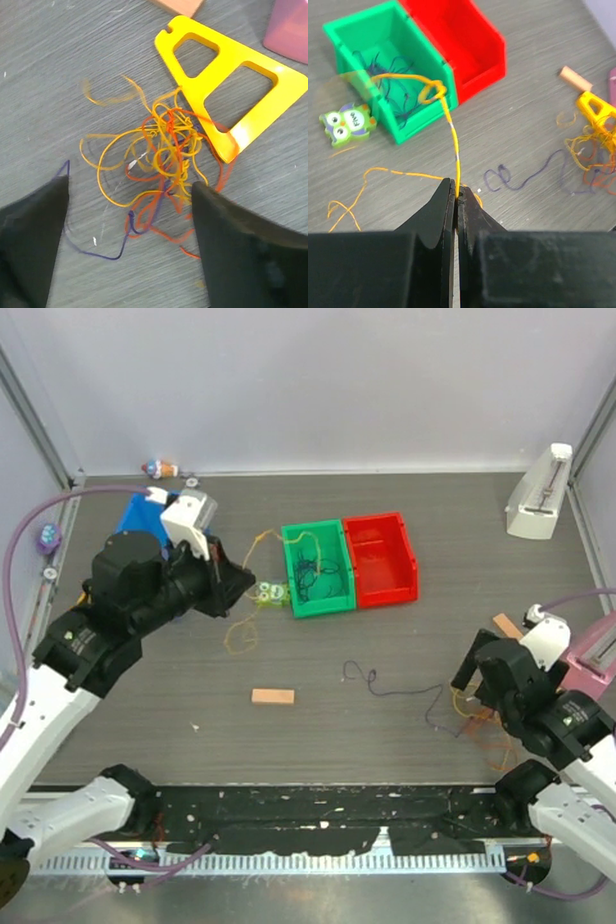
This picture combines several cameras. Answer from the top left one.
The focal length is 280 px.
The side offset from the fingertips to the yellow triangle at (233,96) works out to 9.2 cm to the right.
The remaining forward travel before the fingers are even with the yellow triangle at (233,96) is 11.8 cm.
